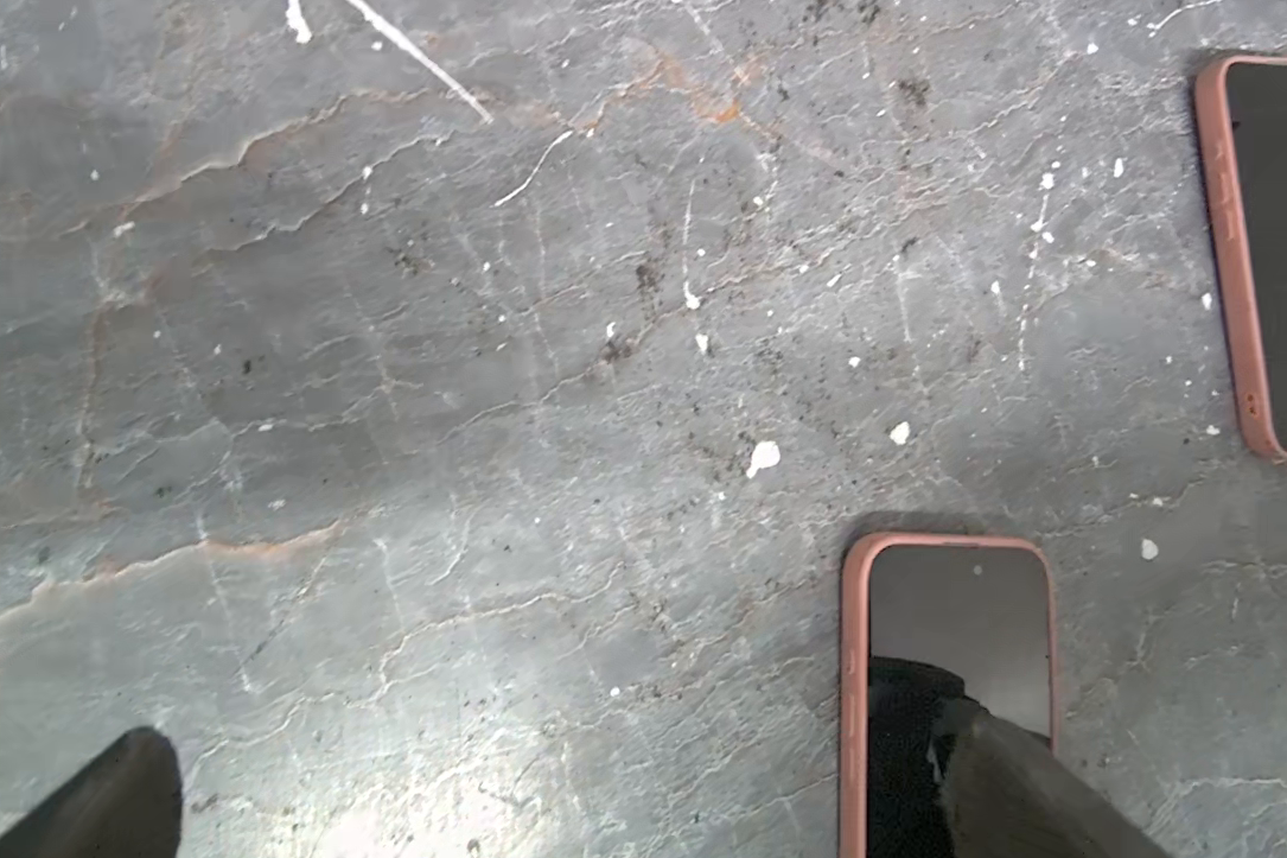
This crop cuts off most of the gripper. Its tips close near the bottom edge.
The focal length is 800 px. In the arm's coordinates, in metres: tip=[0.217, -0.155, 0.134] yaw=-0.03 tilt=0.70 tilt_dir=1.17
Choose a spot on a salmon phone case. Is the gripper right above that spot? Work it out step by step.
Salmon phone case: pixel (874, 544)
Spot straight below the gripper: (424, 618)
Gap right in the image ≈ 0.135 m
Gap up in the image ≈ 0.015 m
Image right, in the arm's axes = (cos(yaw), sin(yaw)) = (cos(-0.03), sin(-0.03)) = (1.000, -0.030)
Image up, in the arm's axes = (-sin(yaw), cos(yaw)) = (0.030, 1.000)
Move = gap right * image right + gap up * image up = 0.135 * (1.000, -0.030) + 0.015 * (0.030, 1.000) = (0.135, 0.011) m
Goal = tip + move = (0.217, -0.155) + (0.135, 0.011) = (0.352, -0.144) m
Length of the move = sqrt(0.135^2 + 0.011^2) = 0.135 m
Lined up (within 0.02 m)? 0.135 >= 0.02, so no
